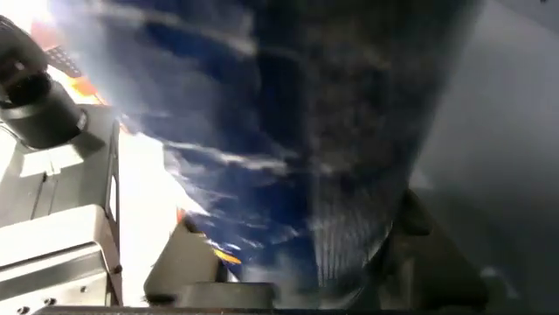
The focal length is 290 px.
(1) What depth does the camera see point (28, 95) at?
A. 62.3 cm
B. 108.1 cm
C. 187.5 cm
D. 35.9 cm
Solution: D
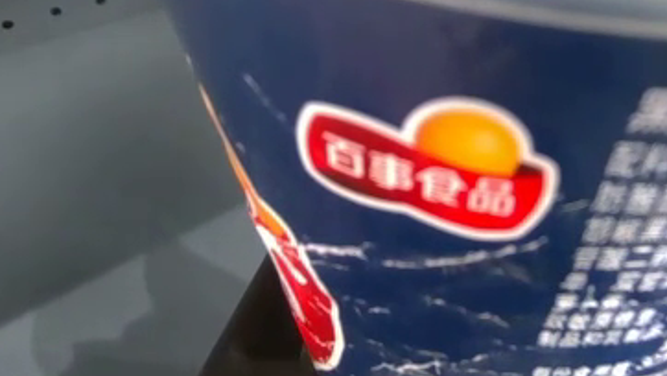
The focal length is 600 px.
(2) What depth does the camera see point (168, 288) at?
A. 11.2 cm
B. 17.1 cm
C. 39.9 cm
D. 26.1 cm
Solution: D
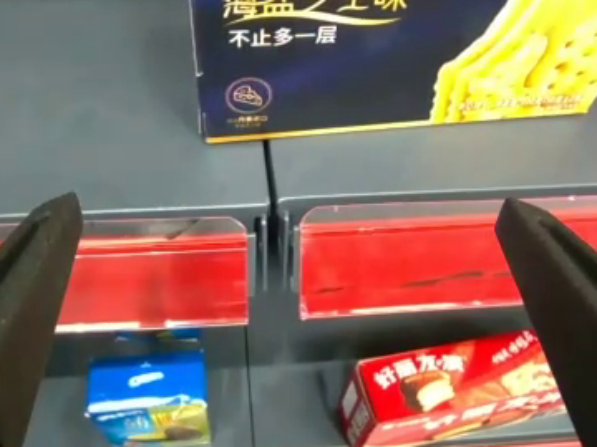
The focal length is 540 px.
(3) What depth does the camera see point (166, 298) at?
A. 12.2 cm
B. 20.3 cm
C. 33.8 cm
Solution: B
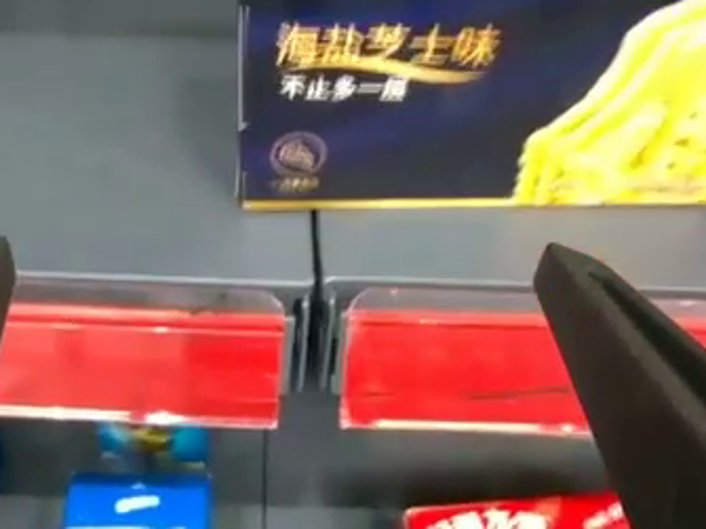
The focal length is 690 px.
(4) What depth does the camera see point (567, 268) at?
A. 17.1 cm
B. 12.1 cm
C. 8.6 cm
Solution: B
